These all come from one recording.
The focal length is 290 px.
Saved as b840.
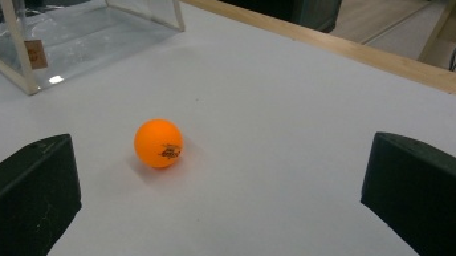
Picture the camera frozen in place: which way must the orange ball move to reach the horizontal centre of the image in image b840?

right

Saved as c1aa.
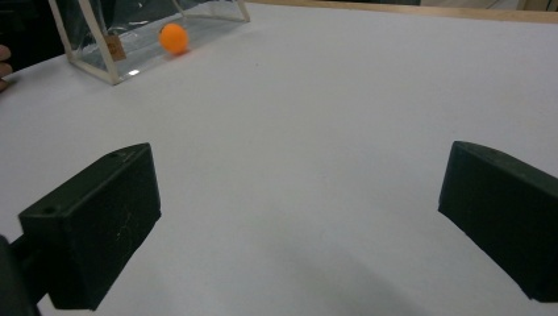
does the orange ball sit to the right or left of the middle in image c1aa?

left

